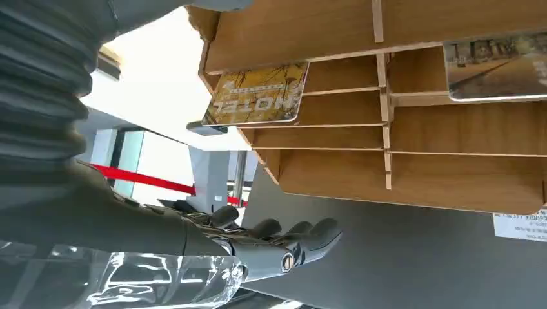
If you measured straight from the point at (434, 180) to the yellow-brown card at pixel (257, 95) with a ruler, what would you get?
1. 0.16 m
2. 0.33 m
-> 1.
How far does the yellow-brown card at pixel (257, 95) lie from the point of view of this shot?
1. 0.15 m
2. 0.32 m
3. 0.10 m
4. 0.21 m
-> 1.
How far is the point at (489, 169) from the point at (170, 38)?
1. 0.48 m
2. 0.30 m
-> 2.
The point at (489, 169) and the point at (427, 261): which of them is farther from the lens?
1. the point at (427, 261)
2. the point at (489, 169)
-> 1.
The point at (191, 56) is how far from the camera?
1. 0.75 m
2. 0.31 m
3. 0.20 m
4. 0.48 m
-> 2.
